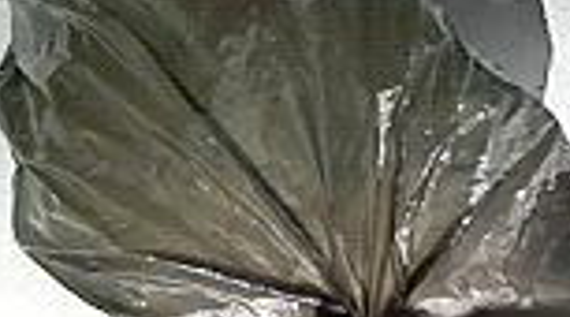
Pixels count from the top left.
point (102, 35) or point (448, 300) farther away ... Point (102, 35)
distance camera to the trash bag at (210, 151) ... 14.5 cm
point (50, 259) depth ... 16.9 cm
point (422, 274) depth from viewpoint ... 13.7 cm
